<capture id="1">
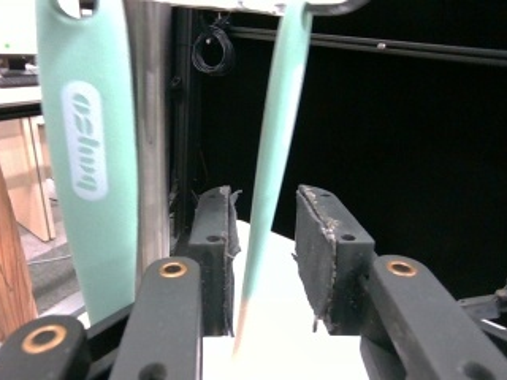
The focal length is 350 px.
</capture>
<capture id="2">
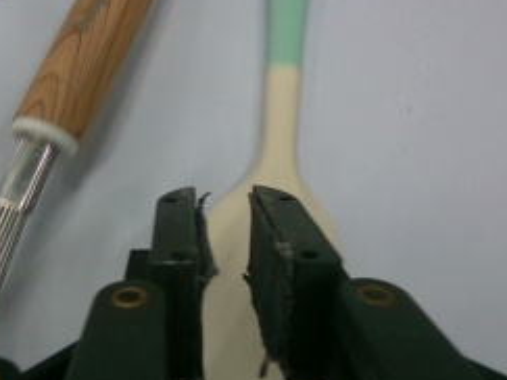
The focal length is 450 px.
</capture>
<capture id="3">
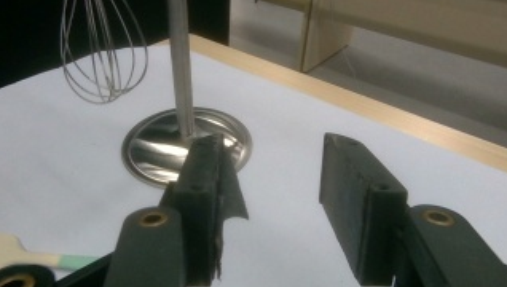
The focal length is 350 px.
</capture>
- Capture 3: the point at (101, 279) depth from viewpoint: 6 centimetres.
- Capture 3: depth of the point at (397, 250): 7 centimetres.
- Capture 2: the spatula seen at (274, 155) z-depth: 15 centimetres.
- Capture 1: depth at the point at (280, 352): 47 centimetres.
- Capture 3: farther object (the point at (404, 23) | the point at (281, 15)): The point at (281, 15).
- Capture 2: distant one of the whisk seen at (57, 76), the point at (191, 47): The point at (191, 47).
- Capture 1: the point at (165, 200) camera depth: 13 centimetres.
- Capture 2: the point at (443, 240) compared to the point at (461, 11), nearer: The point at (443, 240).
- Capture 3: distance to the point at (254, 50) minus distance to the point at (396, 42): -35 centimetres.
